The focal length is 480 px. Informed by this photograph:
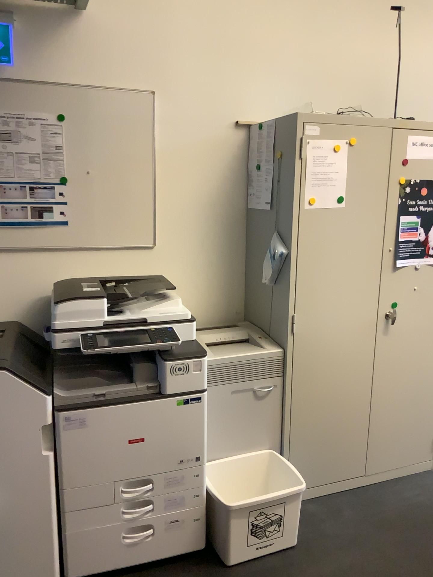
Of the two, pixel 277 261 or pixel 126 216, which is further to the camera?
pixel 126 216

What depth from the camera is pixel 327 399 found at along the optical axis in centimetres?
242

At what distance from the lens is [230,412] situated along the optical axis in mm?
2252

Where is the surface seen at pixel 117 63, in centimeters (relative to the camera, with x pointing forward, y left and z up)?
(224, 46, 102)

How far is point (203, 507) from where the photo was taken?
2.05 meters

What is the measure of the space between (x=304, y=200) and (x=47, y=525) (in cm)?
169

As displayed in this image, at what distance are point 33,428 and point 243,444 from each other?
1.02m

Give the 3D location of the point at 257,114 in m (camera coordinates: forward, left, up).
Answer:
(2.54, -0.22, 0.89)

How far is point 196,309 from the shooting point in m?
2.64

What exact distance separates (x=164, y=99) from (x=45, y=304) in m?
1.16

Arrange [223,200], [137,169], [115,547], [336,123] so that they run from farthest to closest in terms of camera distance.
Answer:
[223,200] → [137,169] → [336,123] → [115,547]

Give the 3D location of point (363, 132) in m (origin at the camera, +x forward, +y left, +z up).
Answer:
(2.19, -0.67, 0.68)

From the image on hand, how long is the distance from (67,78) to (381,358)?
80.4 inches

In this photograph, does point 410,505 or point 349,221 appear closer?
point 349,221

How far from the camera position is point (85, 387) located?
1.86 meters

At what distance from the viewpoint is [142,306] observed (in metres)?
2.02

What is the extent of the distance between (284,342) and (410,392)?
2.83 ft

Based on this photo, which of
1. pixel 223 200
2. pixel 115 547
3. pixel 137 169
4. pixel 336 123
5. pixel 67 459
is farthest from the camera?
pixel 223 200

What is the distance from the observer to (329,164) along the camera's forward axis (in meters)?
2.16

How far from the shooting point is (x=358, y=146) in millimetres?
2197

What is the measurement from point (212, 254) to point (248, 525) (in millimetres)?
1322

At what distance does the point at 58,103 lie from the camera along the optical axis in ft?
7.11

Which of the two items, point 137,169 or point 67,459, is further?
point 137,169
